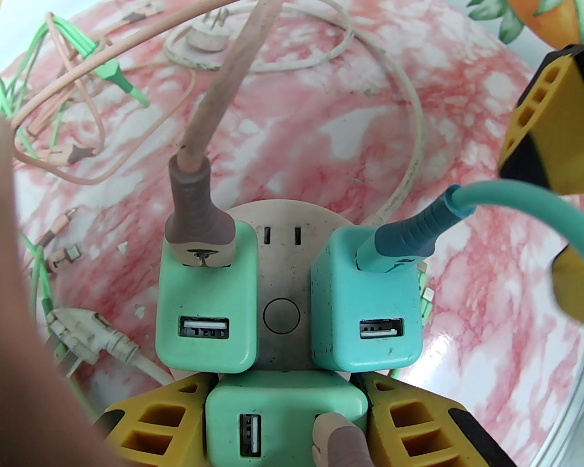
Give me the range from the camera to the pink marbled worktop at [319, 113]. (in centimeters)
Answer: Roughly 19 centimeters from the viewpoint.
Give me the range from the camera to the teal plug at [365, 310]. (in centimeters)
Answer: Roughly 7 centimeters from the viewpoint.
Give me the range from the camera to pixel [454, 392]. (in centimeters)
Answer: Roughly 13 centimeters from the viewpoint.
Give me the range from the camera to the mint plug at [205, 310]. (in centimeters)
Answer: Roughly 7 centimeters from the viewpoint.
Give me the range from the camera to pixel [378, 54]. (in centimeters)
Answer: Roughly 23 centimeters from the viewpoint.
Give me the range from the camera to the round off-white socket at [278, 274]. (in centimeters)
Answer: Roughly 12 centimeters from the viewpoint.
